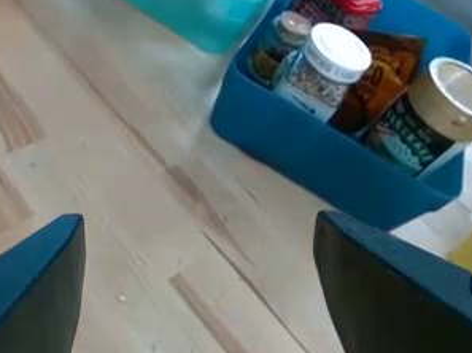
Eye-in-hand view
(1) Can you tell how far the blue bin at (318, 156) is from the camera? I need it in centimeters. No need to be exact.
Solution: 38 cm.
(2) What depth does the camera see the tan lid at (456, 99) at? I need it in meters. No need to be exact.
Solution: 0.36 m.
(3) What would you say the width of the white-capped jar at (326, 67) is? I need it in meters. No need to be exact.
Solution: 0.04 m.
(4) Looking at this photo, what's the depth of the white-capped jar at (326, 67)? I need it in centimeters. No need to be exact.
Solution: 33 cm.
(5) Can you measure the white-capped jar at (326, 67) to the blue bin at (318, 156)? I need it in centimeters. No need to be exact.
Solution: 7 cm.
